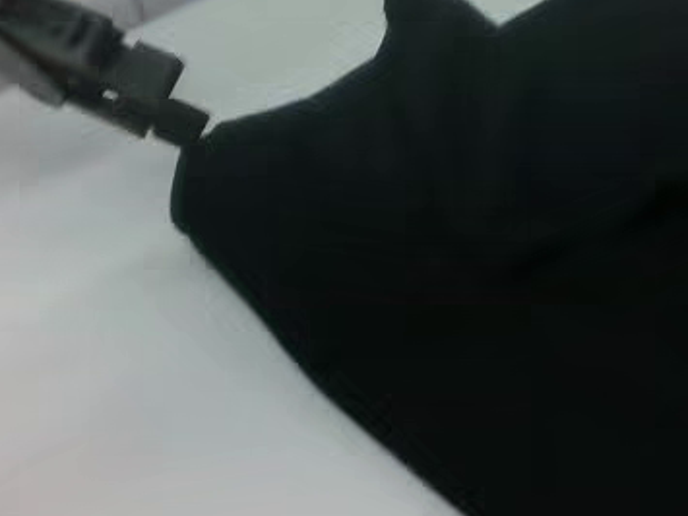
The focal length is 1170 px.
Q1. Let me know the depth of point column 121, row 196. [cm]
A1. ~56.9 cm

Q2. Tell me how far into the scene point column 429, row 483 sits, measured from the camera. [cm]
A2. ~33.7 cm

Q3. Please report the distance between the lens and point column 119, row 169. [cm]
A3. ~59.7 cm

Q4. How far from the camera would you say point column 49, row 204 is? [cm]
A4. ~58.7 cm

Q5. Which one is deeper in the image, point column 628, row 258 or point column 477, row 68?
A5. point column 477, row 68

Q6. Estimate how far from the lens point column 656, row 266 is. [cm]
A6. ~38.3 cm

